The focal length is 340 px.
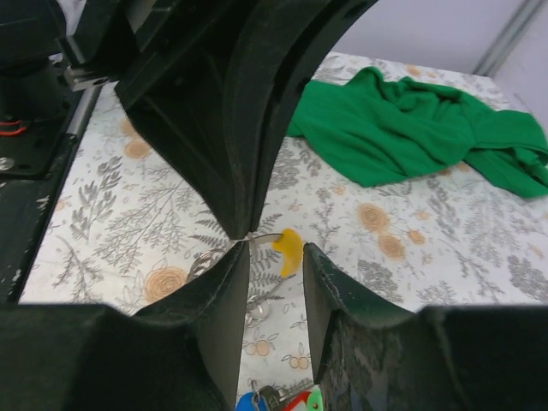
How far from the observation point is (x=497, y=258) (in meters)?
0.39

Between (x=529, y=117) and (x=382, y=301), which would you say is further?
(x=529, y=117)

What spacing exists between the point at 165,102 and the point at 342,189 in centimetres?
30.4

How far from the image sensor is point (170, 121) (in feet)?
0.43

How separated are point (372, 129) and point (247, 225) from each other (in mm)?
321

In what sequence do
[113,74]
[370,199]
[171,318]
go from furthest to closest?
1. [370,199]
2. [113,74]
3. [171,318]

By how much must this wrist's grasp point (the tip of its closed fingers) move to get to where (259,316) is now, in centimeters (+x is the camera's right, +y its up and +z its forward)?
(-1.4, -7.6, 14.6)

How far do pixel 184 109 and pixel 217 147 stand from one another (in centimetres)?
2.0

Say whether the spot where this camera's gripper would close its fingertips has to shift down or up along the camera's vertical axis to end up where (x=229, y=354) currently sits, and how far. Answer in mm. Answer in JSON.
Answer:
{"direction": "down", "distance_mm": 21}

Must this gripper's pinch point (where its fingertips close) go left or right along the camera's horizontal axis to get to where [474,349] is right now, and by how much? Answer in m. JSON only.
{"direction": "right", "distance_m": 0.020}

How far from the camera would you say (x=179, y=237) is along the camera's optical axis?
0.33 metres

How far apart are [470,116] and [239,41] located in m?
0.51

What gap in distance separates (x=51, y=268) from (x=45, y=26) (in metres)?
0.22

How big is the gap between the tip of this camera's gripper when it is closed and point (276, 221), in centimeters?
21.2

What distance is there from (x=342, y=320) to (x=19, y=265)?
31.4 centimetres

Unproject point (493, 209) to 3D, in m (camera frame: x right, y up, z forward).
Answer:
(0.289, 0.000, 0.443)

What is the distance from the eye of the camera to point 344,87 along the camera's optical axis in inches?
18.46

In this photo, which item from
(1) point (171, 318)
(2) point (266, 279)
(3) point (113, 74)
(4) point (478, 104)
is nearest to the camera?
(1) point (171, 318)

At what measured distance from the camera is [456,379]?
30 millimetres

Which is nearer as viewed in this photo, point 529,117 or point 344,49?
point 529,117

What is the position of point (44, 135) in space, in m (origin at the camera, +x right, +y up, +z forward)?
(-0.251, 0.080, 0.358)

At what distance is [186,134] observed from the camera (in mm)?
136

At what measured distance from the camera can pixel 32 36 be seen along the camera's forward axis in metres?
0.29

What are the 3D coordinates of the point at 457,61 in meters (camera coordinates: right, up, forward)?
(0.381, 0.313, 0.700)

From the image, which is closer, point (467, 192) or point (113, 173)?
point (113, 173)

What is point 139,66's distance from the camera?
11.6 centimetres

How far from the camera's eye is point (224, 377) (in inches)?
3.29
